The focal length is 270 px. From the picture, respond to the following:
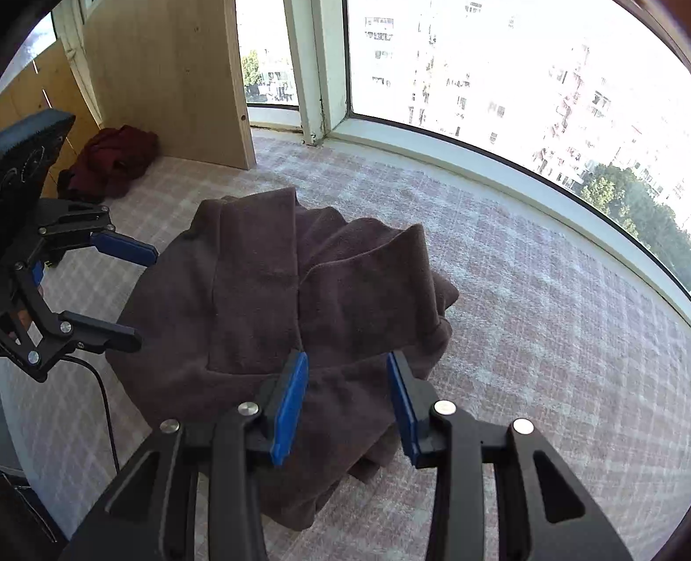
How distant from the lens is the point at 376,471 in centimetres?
16.0

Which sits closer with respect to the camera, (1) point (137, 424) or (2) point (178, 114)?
(1) point (137, 424)

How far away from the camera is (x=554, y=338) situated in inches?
7.86

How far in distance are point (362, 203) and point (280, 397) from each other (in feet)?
0.837

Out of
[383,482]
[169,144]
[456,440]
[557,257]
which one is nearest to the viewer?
[456,440]

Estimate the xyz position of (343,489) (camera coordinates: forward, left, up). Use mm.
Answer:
(154, 1, -151)

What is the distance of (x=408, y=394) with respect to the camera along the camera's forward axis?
88 millimetres

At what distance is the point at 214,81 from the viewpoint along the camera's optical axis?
232mm

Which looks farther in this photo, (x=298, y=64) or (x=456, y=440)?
(x=298, y=64)

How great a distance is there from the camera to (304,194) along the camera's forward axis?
31.5 centimetres

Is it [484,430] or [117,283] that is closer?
[484,430]

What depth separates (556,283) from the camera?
229mm

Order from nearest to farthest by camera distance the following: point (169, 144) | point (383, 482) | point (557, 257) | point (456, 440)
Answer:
point (456, 440) → point (383, 482) → point (557, 257) → point (169, 144)

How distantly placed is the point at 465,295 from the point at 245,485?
0.229 metres

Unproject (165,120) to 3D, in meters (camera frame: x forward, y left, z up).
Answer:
(0.312, 0.293, 0.264)

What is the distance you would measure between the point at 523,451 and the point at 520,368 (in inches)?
6.75

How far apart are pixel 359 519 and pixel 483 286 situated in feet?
0.745

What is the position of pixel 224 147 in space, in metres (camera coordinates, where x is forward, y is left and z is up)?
(0.331, 0.174, 0.193)

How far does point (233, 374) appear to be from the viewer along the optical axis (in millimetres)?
171

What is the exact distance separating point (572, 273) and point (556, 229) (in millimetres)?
68

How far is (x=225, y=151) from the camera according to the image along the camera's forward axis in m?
0.337

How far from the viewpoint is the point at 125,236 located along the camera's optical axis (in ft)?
0.671
